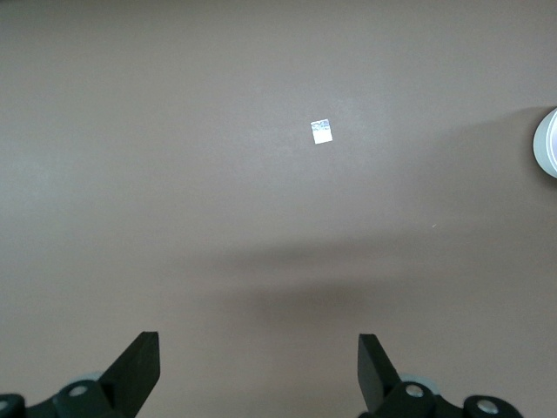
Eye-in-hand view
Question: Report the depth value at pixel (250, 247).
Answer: The estimated depth of pixel (250, 247) from the camera is 48.9 cm.

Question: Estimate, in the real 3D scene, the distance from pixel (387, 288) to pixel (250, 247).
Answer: From pixel (387, 288) to pixel (250, 247) it is 20.4 cm.

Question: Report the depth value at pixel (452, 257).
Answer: Relative to the camera, pixel (452, 257) sits at a depth of 46.3 cm.

